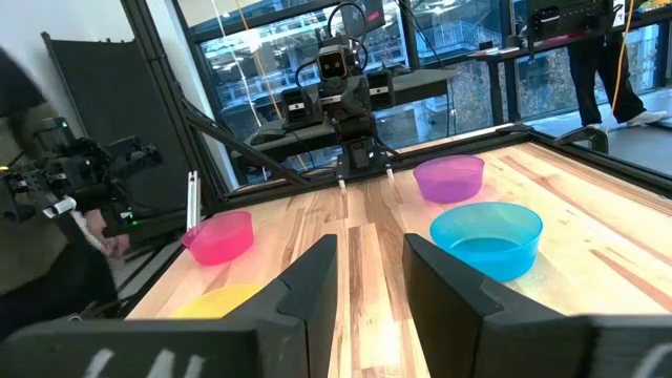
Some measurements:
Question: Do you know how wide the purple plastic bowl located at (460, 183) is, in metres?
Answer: I'd say 0.107 m.

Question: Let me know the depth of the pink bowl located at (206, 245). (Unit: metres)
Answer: It's roughly 0.548 m from the lens.

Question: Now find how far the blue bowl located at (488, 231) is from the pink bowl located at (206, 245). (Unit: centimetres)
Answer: Straight line: 42.4 cm.

